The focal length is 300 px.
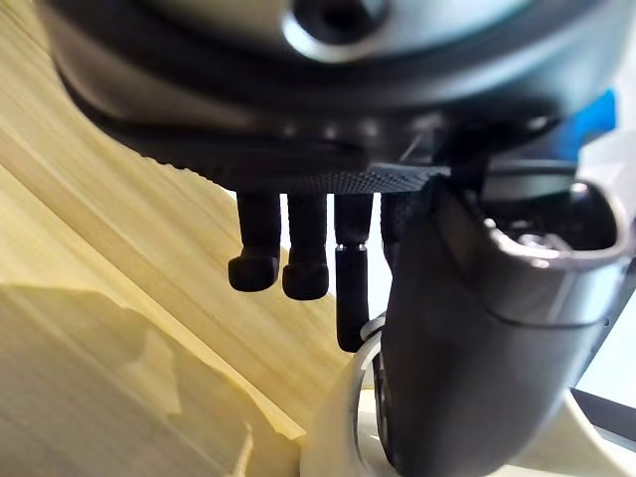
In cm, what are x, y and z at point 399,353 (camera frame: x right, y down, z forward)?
(1.6, 2.3, 6.8)

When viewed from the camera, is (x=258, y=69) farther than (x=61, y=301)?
No

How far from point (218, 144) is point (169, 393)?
0.395ft

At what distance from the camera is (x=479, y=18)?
0.04m

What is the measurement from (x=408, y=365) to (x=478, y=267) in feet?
0.10

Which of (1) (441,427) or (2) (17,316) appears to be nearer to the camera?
(1) (441,427)

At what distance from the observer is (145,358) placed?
134mm

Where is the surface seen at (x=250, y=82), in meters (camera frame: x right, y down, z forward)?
(-0.012, -0.026, 0.045)

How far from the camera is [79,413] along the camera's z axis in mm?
95

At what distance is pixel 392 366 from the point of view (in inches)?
2.84

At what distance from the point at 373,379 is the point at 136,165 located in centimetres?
16.5

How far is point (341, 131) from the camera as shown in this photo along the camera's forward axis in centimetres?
5.0

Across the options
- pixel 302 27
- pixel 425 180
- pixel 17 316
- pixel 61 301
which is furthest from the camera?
pixel 61 301

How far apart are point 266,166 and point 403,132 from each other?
0.095ft

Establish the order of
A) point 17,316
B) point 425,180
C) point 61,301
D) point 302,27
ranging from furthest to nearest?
point 61,301 → point 17,316 → point 425,180 → point 302,27

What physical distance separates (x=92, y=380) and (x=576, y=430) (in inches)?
8.26

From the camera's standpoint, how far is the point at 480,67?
1.63 inches

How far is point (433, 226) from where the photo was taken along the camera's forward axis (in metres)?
0.06

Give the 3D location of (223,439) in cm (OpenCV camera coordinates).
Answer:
(-4.8, 8.3, 13.3)

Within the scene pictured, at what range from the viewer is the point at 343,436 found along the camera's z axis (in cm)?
9.8

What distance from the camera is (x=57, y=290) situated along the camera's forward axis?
0.13 metres

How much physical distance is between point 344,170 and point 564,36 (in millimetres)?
38

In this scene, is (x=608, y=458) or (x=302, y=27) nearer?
(x=302, y=27)
